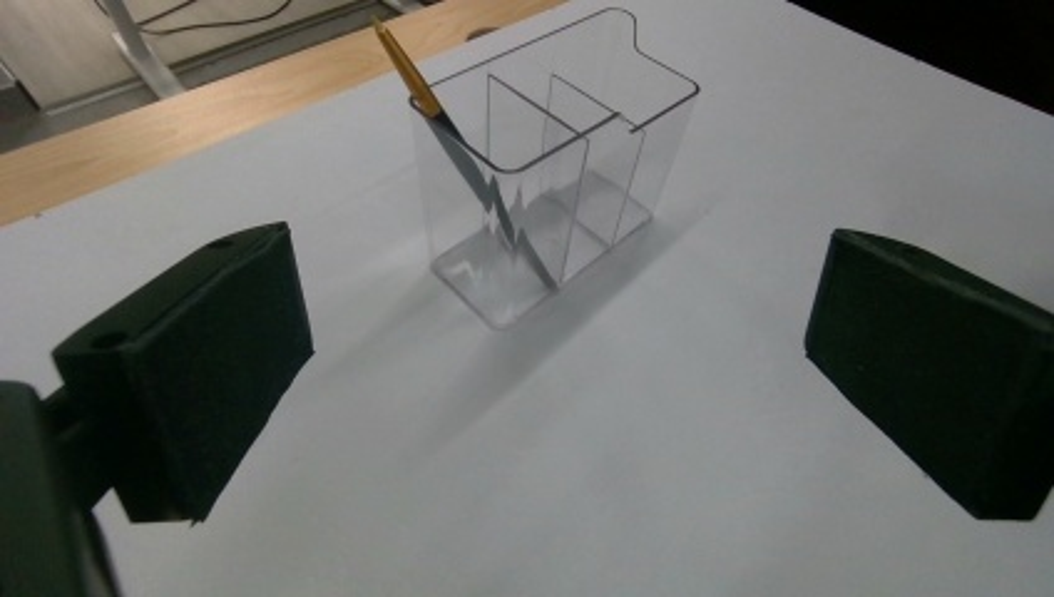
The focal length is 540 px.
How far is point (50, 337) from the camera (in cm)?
24.8
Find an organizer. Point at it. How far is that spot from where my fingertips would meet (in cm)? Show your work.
Where the fingertips would meet: at (550, 275), depth ~ 10.8 cm
Organizer: at (543, 170), depth ~ 19.7 cm
Forward = object depth - fingertip depth = 19.7 - 10.8 = 8.9 cm
Right of the fingertips ~ 0.1 cm
Down from the fingertips ~ -4.2 cm
Straight-line distance = sqrt(forward**2 + right**2 + down**2) = sqrt(8.9**2 + 0.1**2 + (-4.2)**2) = 9.8 cm
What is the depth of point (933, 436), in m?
0.071
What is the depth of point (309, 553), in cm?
20.2
